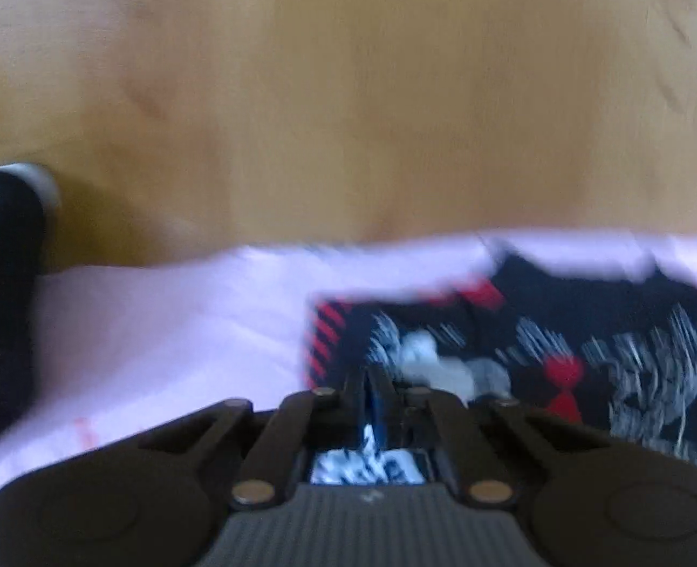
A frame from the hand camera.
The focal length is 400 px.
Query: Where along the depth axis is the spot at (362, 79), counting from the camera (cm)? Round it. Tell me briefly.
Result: 22 cm from the camera.
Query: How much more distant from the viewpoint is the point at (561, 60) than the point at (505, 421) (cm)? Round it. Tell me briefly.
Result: That's about 13 cm.
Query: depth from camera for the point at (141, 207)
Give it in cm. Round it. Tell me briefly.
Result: I'd estimate 27 cm.
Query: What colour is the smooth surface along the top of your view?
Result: Light brown, like wood
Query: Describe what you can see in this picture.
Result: Beyond the dark gripper at the bottom, a blurry view shows dark patterned fabric with red and white details lying on a pale pinkish-white cloth, with a tan wood-like surface behind and a black object at the left edge.
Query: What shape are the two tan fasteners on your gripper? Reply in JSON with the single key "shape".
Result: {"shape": "round"}
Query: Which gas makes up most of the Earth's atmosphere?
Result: Nitrogen
